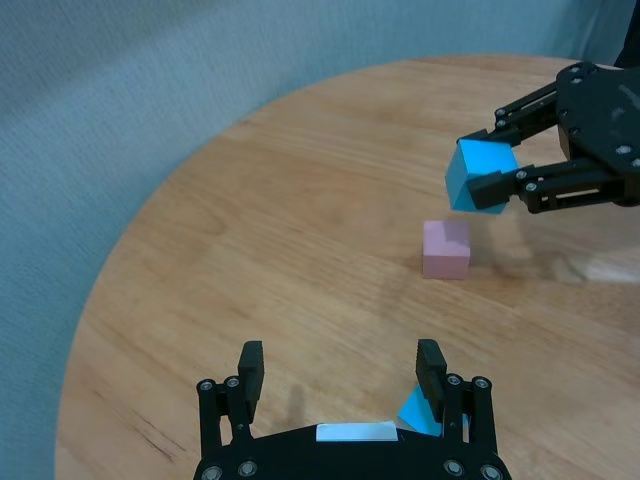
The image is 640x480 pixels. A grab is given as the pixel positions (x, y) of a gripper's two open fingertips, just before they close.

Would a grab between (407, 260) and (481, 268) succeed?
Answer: Yes

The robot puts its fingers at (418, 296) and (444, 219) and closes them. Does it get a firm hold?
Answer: No

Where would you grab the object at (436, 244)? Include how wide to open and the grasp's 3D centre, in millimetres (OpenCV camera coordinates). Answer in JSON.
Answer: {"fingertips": [[407, 255], [482, 258]], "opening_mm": 52, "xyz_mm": [94, 10, 286]}

